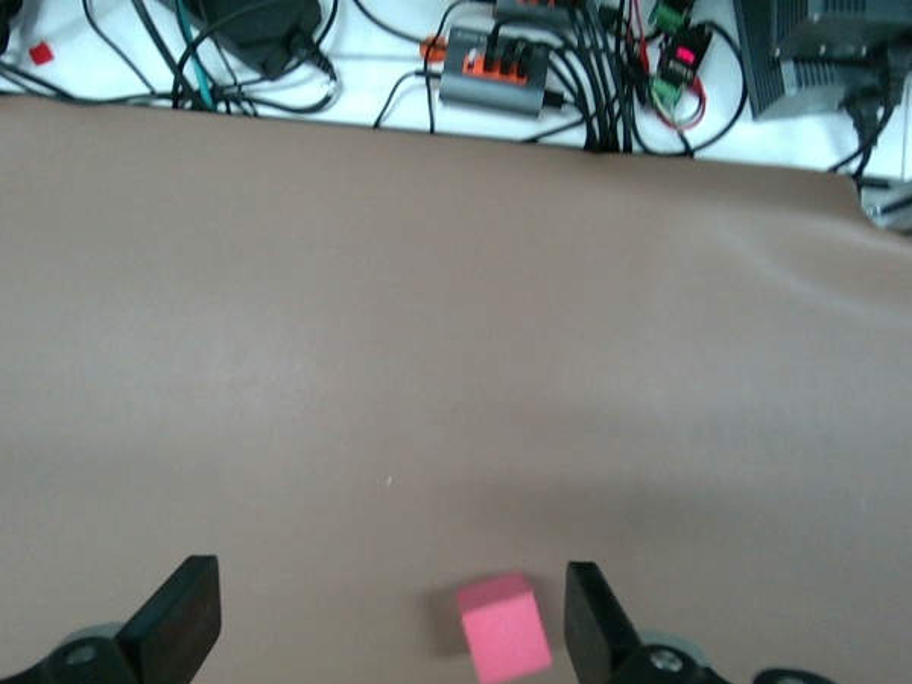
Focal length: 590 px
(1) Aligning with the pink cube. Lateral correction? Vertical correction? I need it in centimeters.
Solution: 6.3 cm right and 15.2 cm down in the gripper frame.
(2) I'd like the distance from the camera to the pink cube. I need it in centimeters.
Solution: Roughly 46.5 cm from the viewpoint.
